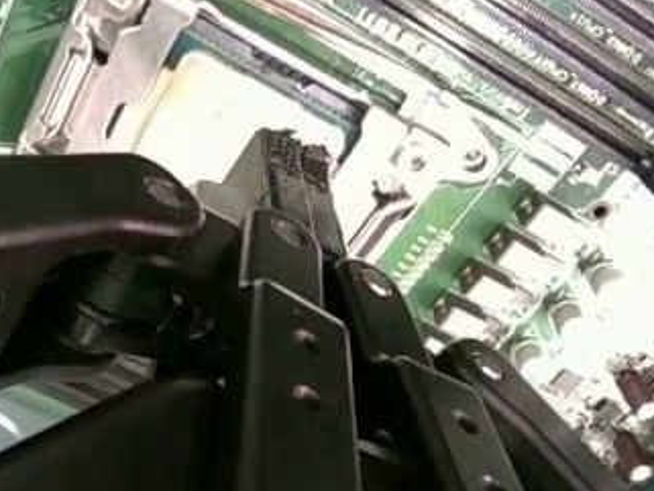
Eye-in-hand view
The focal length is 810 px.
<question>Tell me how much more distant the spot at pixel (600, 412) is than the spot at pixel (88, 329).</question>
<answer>The depth offset of the spot at pixel (600, 412) relative to the spot at pixel (88, 329) is 11.4 centimeters.</answer>
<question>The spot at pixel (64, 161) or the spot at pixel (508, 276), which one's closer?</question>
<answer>Of the spot at pixel (508, 276) and the spot at pixel (64, 161), the lower depth value goes to the spot at pixel (64, 161).</answer>
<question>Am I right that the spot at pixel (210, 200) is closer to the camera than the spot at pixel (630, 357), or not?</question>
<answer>yes</answer>
